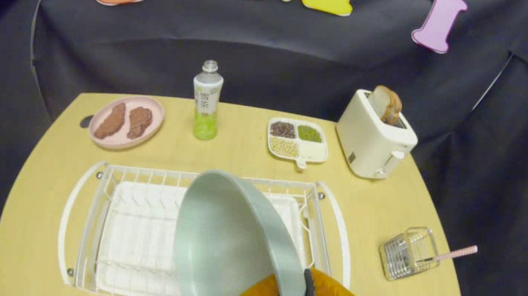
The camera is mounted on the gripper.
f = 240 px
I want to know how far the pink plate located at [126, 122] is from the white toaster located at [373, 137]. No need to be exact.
Approx. 0.63 m
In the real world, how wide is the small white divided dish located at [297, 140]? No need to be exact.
Approx. 0.16 m
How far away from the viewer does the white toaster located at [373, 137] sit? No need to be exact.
Approx. 0.53 m
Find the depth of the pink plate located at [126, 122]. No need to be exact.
Approx. 0.49 m
